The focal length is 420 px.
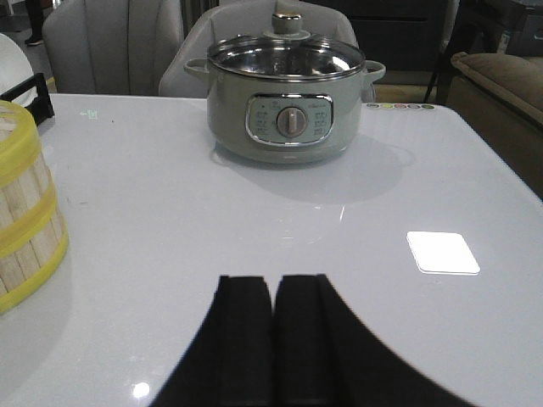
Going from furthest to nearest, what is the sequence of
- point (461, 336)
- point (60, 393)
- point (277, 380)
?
point (461, 336) → point (60, 393) → point (277, 380)

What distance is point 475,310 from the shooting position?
398mm

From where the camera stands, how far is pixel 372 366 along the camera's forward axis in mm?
81

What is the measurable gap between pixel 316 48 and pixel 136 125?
0.338 m

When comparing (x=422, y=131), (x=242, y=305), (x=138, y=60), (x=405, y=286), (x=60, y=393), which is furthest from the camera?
(x=138, y=60)

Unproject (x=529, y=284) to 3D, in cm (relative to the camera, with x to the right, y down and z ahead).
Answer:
(26.7, 9.3, 43.3)

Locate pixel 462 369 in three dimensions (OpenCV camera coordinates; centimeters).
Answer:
(15.9, 14.4, 34.6)

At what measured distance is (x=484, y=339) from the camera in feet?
1.217

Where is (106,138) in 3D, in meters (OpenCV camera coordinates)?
(-0.268, -0.091, 0.693)

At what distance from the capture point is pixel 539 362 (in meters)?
0.354

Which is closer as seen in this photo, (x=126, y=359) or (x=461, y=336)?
(x=126, y=359)

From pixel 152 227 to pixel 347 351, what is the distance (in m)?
0.437

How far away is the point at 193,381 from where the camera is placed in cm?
7.9

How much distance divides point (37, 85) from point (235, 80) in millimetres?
377

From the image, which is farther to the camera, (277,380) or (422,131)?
(422,131)

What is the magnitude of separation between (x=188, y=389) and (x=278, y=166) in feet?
1.845

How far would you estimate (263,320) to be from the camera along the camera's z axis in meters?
0.104

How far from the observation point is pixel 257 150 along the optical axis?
59.1cm

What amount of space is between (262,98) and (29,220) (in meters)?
0.305

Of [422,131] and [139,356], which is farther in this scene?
[422,131]

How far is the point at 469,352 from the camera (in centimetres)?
35.9

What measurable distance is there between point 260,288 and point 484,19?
208.2 cm

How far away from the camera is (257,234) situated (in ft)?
1.585
